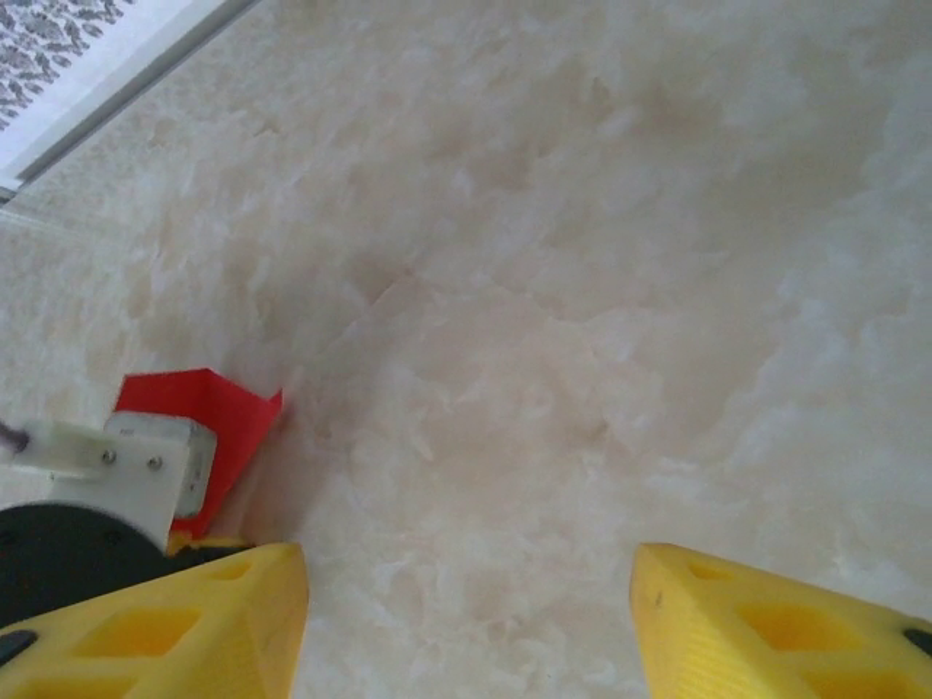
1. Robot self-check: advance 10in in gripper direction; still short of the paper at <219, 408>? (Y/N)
N
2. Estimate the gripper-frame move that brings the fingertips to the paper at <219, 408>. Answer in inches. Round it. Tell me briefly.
It's 6in left, 4in down and 8in forward in the gripper's frame.
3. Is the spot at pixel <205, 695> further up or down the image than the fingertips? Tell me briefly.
In the image, the spot at pixel <205, 695> appears further down.
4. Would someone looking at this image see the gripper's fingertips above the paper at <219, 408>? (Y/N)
N.
